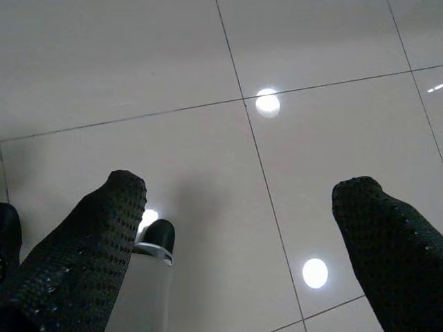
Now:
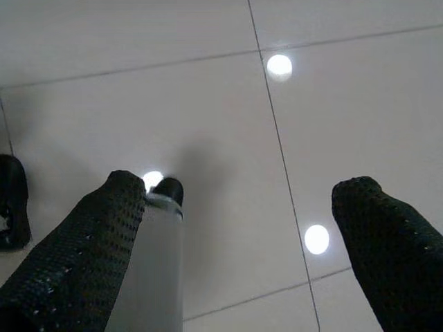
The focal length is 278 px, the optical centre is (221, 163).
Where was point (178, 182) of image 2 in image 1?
[170, 224]
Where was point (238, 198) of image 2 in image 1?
[228, 237]
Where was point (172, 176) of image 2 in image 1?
[163, 217]
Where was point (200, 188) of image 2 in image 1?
[191, 229]
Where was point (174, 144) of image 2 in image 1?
[165, 187]
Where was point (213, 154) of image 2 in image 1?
[203, 195]
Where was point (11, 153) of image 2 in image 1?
[7, 200]
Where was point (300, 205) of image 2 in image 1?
[289, 242]
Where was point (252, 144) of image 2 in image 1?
[240, 184]
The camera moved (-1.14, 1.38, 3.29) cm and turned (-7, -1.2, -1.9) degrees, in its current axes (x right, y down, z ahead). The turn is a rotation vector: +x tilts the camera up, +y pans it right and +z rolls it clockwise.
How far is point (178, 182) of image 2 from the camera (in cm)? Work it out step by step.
Same point in image 1: (170, 224)
Lens distortion: small
With the camera's turn undone = (170, 224) rotated by (7, 1.2, 1.9) degrees = (175, 187)
Disparity in y = 187 - 182 = 5 px, too small to triangulate
Depth by eye ≈ 58.7 cm
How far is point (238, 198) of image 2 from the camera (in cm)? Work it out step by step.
Same point in image 1: (228, 237)
Lens distortion: small
With the camera's turn undone = (228, 237) rotated by (7, 1.2, 1.9) degrees = (232, 202)
Disparity in x = 232 - 238 = -6 px, too small to triangulate
Depth by eye ≈ 61.6 cm
